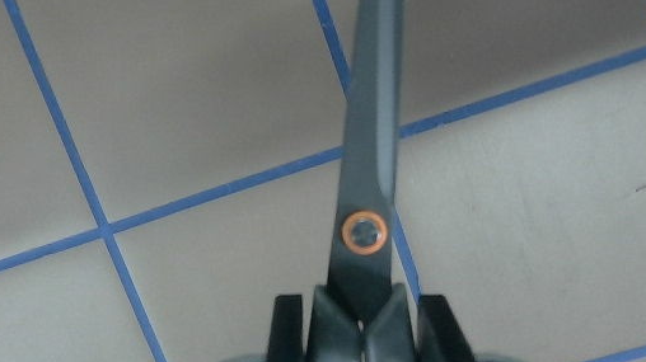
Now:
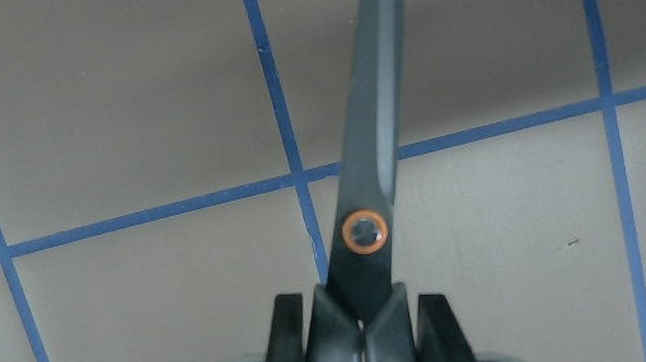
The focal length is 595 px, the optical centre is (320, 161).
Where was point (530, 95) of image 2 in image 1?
[588, 46]
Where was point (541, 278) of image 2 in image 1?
[611, 225]
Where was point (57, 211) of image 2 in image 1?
[150, 189]
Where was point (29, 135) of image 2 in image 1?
[122, 121]
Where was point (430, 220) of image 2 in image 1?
[496, 175]
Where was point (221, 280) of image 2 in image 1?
[302, 244]
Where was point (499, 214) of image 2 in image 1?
[564, 164]
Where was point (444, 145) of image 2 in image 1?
[505, 101]
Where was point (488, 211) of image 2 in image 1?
[554, 162]
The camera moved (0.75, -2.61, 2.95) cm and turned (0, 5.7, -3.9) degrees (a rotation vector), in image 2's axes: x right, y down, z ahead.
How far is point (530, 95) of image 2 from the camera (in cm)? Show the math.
Match in image 1: (588, 46)
Lens distortion: small
Corrected for the turn = (588, 46) rotated by (0, -5.7, 3.9) degrees = (526, 66)
Shift in y = 66 - 95 = -29 px
Pixels from centre = 66 - 161 = -95 px
Depth = (focal length · move down - pixels from centre · move ahead) / shift = (595 · (-2.61) - (-95) · 2.95) / (-29) = (-1552.95 - (-280.25)) / (-29) = -1272.7 / (-29) = 43.9 cm
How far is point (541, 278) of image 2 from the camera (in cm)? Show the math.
Match in image 1: (611, 225)
Lens distortion: small
Corrected for the turn = (611, 225) rotated by (0, -5.7, 3.9) degrees = (536, 239)
Shift in y = 239 - 278 = -39 px
Pixels from centre = 239 - 161 = 78 px
Depth = (focal length · move down - pixels from centre · move ahead) / shift = (595 · (-2.61) - 78 · 2.95) / (-39) = (-1552.95 - 230.1) / (-39) = -1783.05 / (-39) = 45.7 cm
